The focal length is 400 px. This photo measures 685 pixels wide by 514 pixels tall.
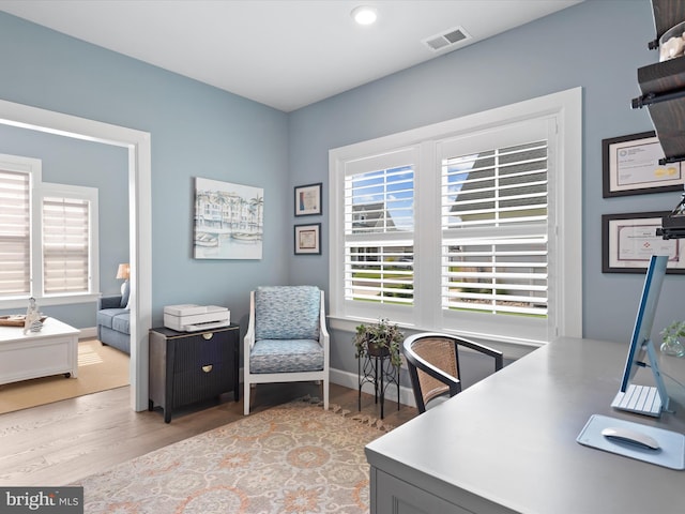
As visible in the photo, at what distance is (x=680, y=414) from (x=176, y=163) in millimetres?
3548

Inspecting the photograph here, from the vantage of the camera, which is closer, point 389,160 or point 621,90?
point 621,90

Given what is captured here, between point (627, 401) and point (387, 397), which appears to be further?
point (387, 397)

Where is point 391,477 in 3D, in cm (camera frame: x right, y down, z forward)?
(11, 50, 91)

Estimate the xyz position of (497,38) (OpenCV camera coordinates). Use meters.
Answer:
(1.09, -1.54, 2.80)

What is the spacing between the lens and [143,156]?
321cm

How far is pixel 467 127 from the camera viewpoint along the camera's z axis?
2.94 meters

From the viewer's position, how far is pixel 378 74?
3408 millimetres

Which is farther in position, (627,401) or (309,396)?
(309,396)

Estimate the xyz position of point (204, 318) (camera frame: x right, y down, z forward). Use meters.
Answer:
(-1.11, 0.50, 3.22)

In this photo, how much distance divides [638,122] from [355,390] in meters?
2.88

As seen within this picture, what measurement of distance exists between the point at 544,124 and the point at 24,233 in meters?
6.48

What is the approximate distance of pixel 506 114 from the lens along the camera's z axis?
108 inches

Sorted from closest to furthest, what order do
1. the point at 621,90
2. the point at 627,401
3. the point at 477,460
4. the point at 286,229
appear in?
the point at 477,460, the point at 627,401, the point at 621,90, the point at 286,229

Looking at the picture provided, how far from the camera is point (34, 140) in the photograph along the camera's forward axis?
5500 millimetres

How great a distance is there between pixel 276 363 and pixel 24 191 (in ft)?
16.0

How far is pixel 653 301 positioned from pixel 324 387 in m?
2.50

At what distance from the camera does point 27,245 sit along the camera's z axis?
557cm

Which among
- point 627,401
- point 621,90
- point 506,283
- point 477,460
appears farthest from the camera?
point 506,283

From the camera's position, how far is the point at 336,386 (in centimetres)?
380

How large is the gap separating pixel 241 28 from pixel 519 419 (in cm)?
286

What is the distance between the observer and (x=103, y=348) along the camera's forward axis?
17.4 feet

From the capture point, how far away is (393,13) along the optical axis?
8.39 ft
